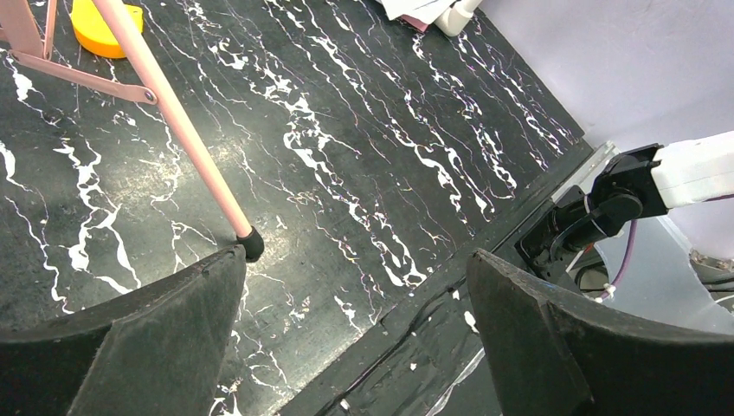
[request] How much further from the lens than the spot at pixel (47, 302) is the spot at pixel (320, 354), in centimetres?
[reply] Roughly 6.5 cm
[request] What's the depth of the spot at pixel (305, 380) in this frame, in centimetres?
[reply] Roughly 31.3 cm
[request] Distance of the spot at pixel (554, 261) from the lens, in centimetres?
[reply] Roughly 49.3 cm
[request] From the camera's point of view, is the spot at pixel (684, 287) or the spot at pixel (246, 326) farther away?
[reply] The spot at pixel (684, 287)
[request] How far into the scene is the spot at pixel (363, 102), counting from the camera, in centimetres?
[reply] Roughly 47.7 cm
